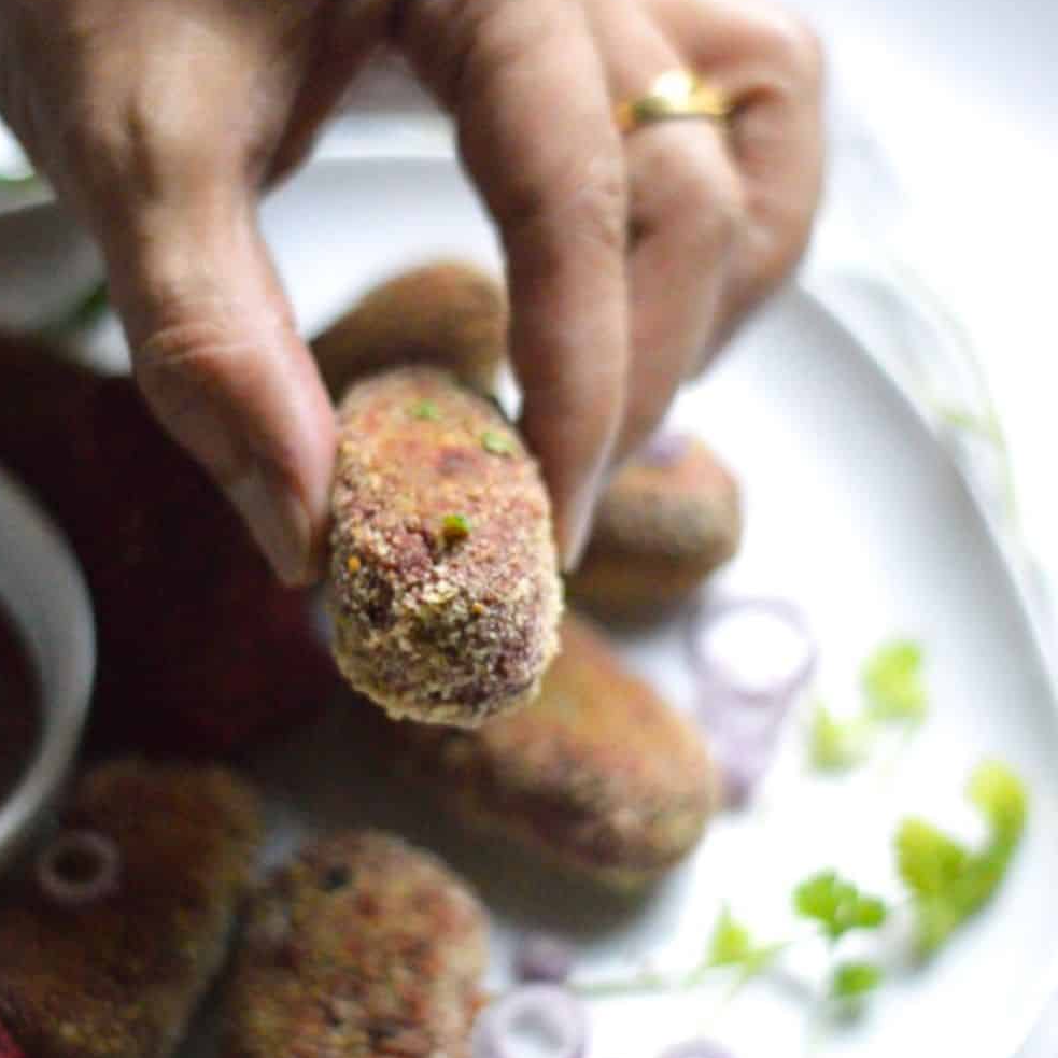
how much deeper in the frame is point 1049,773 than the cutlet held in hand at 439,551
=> Around 0.112m deeper.
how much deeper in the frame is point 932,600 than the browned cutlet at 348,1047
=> Around 0.087m deeper.
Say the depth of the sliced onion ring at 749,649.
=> It's roughly 0.538m from the lens.
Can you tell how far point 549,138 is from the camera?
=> Looks like 0.480m.
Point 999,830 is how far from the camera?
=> About 0.512m from the camera.
